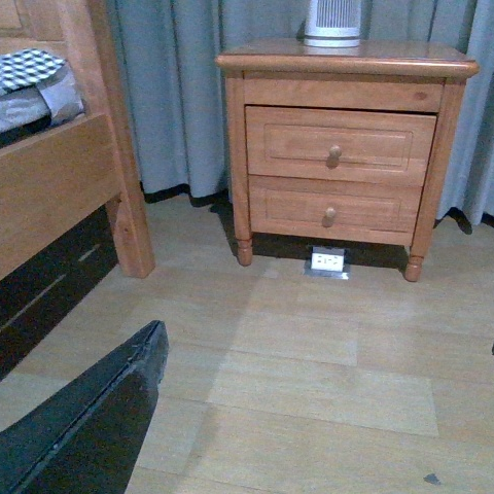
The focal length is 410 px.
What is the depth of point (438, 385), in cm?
73.0
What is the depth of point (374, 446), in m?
0.633
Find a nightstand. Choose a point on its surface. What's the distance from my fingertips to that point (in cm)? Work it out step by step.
Where the fingertips would meet: at (328, 339), depth: about 10.2 cm
Nightstand: at (341, 133), depth: about 83.1 cm
Ahead = object depth - fingertip depth = 83.1 - 10.2 = 72.9 cm
Right of the fingertips: about 9.1 cm
Down from the fingertips: about -26.3 cm
Total distance = sqrt(ahead^2 + right^2 + down^2) = sqrt(72.9^2 + 9.1^2 + (-26.3)^2) = 78.0 cm
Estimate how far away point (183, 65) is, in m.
1.058
